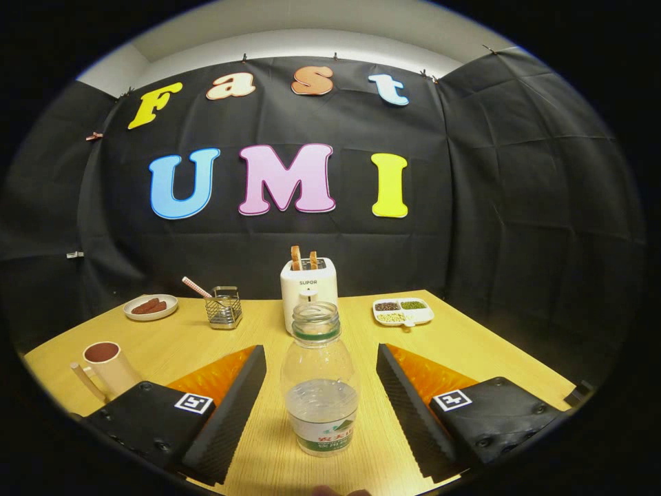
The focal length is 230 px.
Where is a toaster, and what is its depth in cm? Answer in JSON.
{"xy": [310, 283], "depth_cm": 44.4}
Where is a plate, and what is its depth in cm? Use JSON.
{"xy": [144, 298], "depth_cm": 57.8}
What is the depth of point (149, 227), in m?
0.709
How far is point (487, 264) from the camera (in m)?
0.754
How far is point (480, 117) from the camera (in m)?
0.635
